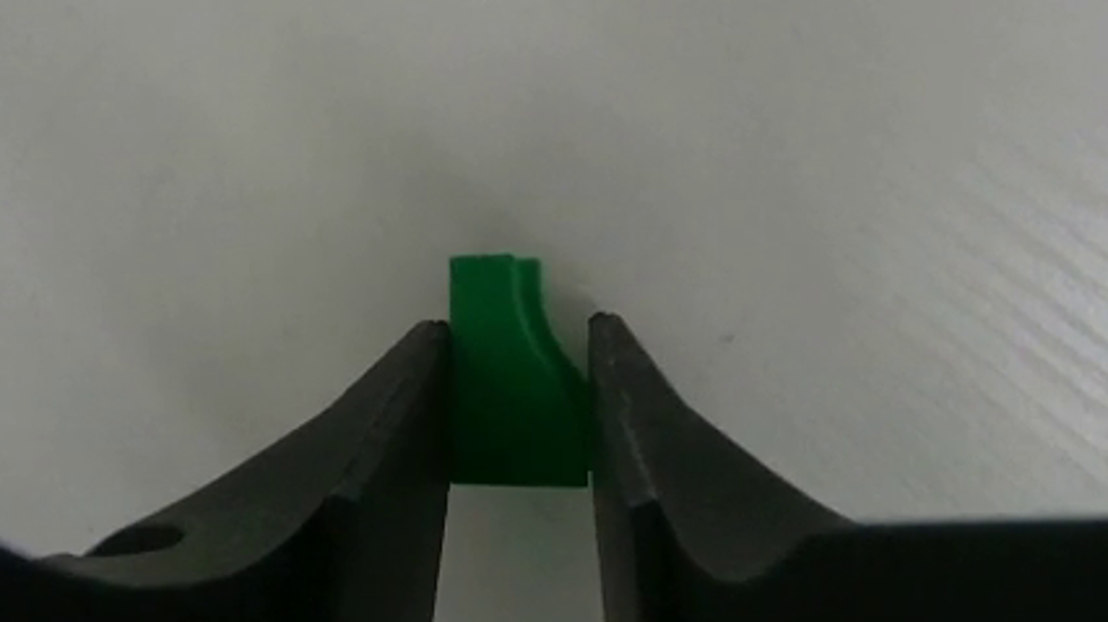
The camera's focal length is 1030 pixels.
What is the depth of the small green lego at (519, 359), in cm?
13.6
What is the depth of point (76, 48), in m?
0.179
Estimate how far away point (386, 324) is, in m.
0.162
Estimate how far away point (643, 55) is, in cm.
15.6
